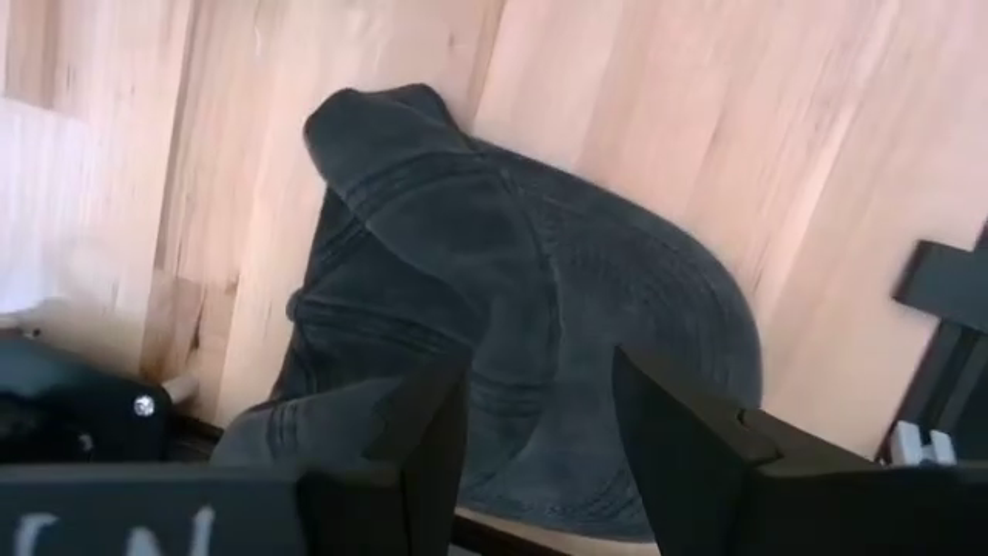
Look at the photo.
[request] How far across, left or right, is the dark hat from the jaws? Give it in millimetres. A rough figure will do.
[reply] left: 15
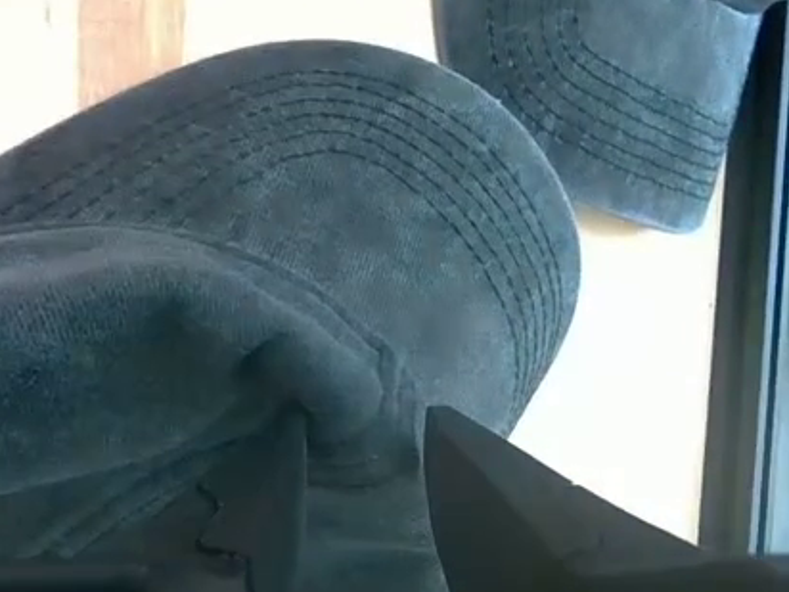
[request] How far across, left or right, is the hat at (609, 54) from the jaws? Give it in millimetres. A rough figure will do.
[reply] right: 78
